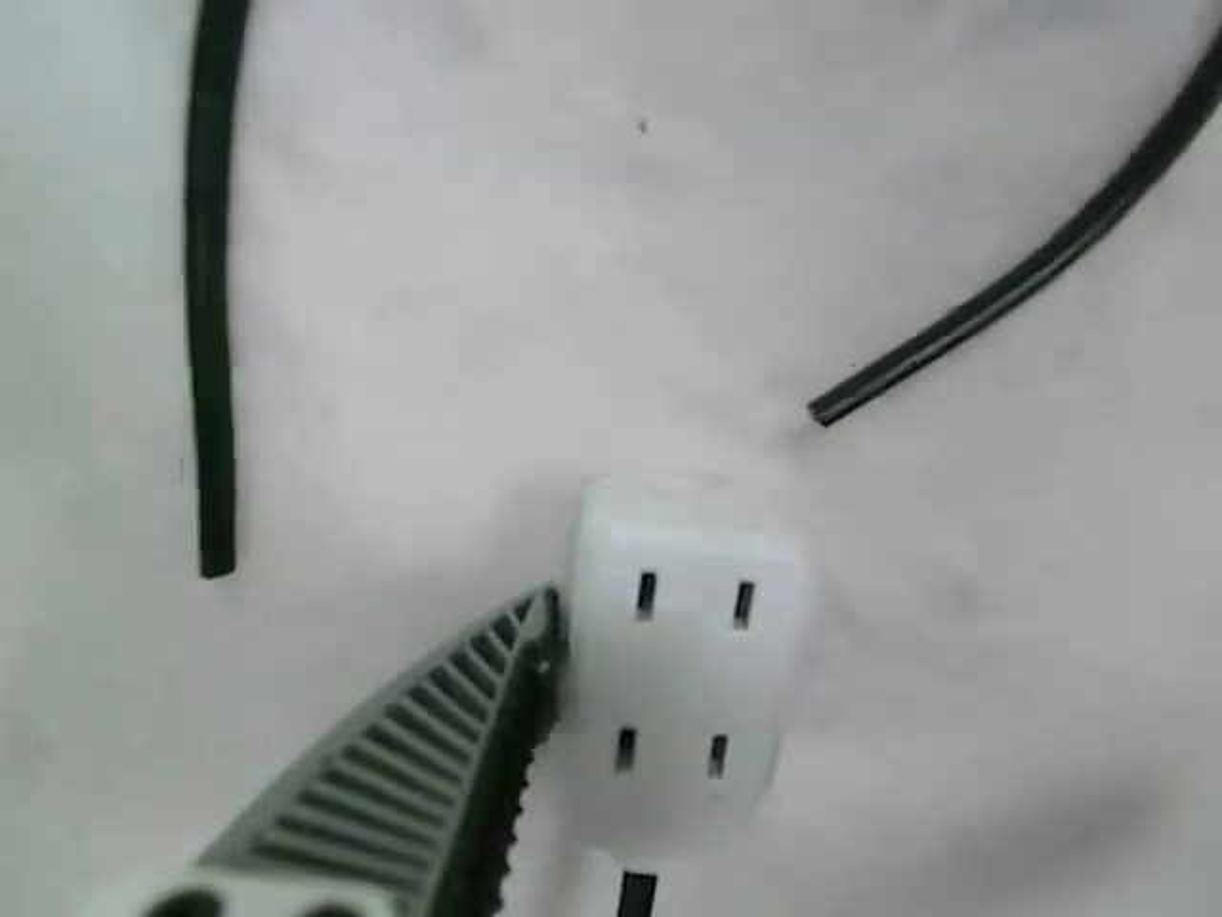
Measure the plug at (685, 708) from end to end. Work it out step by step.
Actual size ~ 5.6 cm
Edge pixels: (676, 855), (701, 480)
Apparent size = sqrt((701 - 676)**2 + (855 - 480)**2) = 376 px
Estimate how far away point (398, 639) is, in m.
0.126
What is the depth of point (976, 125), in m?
0.095
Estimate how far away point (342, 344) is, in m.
0.106
